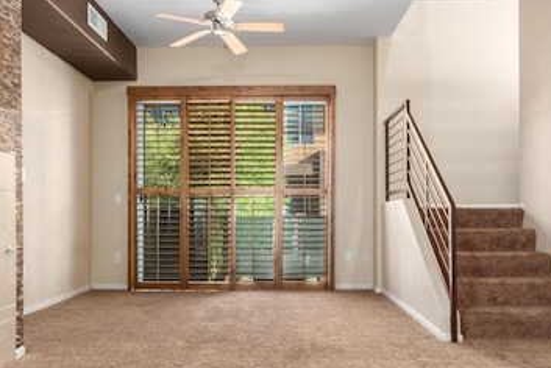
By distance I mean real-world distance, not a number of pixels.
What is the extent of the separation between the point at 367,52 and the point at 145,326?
430 centimetres

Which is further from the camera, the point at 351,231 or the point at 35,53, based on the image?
the point at 351,231

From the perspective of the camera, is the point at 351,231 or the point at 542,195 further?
the point at 351,231

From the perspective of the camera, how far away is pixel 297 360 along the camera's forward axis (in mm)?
3109

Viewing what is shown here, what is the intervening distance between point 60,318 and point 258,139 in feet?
10.1

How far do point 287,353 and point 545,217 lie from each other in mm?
2676

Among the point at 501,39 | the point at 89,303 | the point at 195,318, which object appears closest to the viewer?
the point at 195,318

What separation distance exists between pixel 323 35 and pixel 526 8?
2.18 metres

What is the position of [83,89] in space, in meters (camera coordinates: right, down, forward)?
(-2.37, -1.16, 6.14)

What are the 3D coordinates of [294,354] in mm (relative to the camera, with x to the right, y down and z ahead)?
(124, 1143, 3253)

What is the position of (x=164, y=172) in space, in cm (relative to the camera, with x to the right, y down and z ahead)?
(-141, -14, 629)

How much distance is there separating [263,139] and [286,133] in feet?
1.01

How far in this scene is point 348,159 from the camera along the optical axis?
6252mm

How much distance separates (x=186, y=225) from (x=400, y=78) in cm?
321

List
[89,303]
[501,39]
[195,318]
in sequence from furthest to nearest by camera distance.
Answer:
[501,39]
[89,303]
[195,318]

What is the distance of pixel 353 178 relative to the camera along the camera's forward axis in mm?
6230

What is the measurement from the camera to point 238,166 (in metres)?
6.24

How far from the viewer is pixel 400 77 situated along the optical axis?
20.2 ft

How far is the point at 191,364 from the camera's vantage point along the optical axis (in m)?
3.05

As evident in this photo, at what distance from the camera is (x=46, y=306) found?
16.6 feet

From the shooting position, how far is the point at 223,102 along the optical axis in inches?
248

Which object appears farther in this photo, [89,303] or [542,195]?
[89,303]

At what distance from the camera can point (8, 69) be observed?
10.5ft
